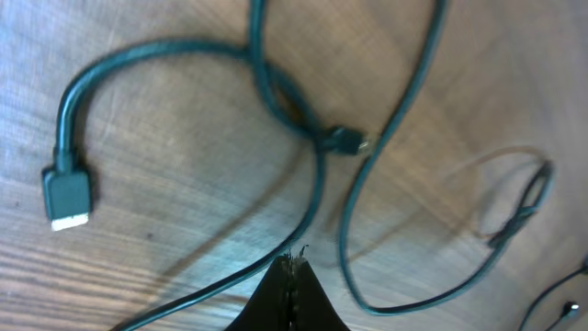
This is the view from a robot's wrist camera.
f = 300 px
Is the offset between the crossing near (317, 135) and the gripper's pointing line larger than 0.45 in? Yes or no? Answer: Yes
right or left: where does the flat plug near (67, 195) have to go to get to the crossing near (317, 135)? Answer: Right
Is the gripper's fingertip position short of the crossing near (317, 135) after moving 4 in forward? Yes or no? Answer: No
To reach the crossing near (317, 135) in this image, which way should the flat plug near (67, 195) go vertically? Answer: Up
